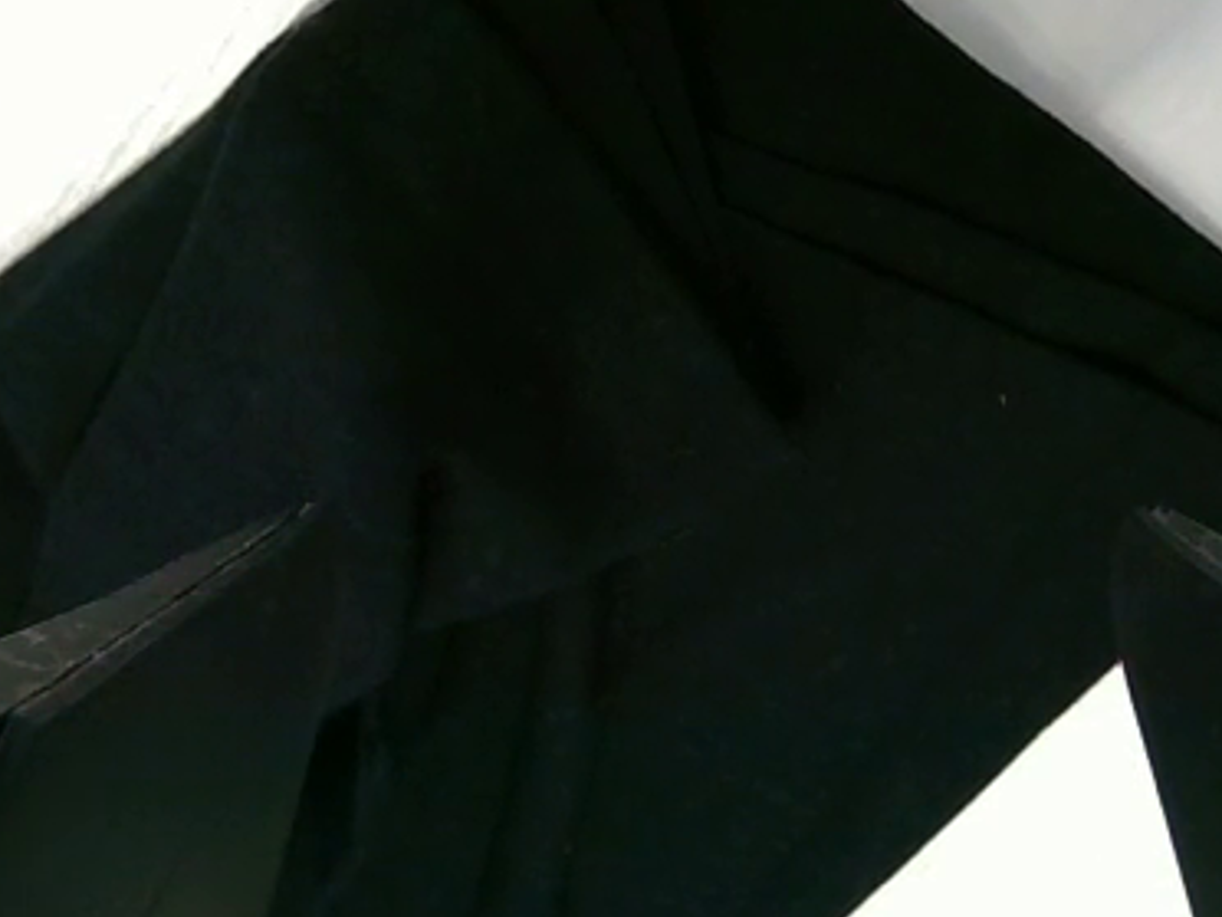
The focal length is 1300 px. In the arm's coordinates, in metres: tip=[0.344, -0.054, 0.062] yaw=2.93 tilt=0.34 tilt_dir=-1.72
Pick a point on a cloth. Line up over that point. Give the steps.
Cloth: pixel (724, 373)
Going straight down, the gripper lands at: (715, 335)
Gap right in the image ≈ 0.001 m
Gap up in the image ≈ -0.007 m
Image right, in the arm's axes = (cos(yaw), sin(yaw)) = (cos(2.93), sin(2.93)) = (-0.978, 0.210)
Image up, in the arm's axes = (-sin(yaw), cos(yaw)) = (-0.210, -0.978)
Move = gap right × image right + gap up × image up = 0.001 × (-0.978, 0.210) + (-0.007) × (-0.210, -0.978) = (0.000, 0.007) m
Target = tip + move = (0.344, -0.054) + (0.000, 0.007) = (0.344, -0.047) m
Length of the move = √(0.000² + 0.007²) = 0.007 m
Lined up before moving (within 0.02 m)? 0.007 < 0.02, so yes
